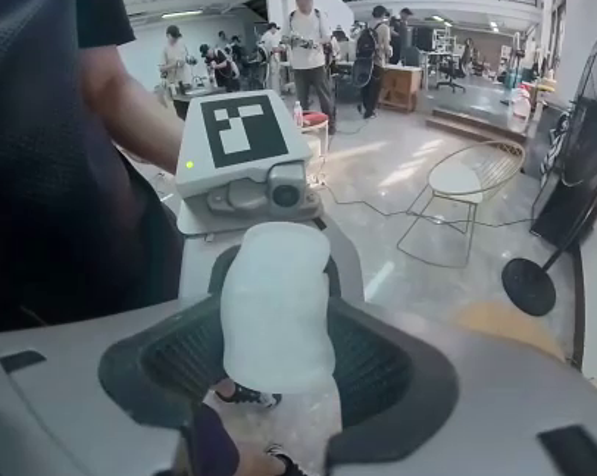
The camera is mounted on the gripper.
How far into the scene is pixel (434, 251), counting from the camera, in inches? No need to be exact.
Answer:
55 in.
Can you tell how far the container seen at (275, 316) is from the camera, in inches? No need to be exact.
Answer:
4 in.
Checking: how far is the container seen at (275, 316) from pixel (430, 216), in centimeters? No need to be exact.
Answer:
181 cm.
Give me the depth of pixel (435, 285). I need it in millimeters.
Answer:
1228 mm.
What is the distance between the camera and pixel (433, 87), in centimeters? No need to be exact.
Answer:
363 cm.
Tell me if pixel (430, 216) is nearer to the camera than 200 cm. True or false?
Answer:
True.
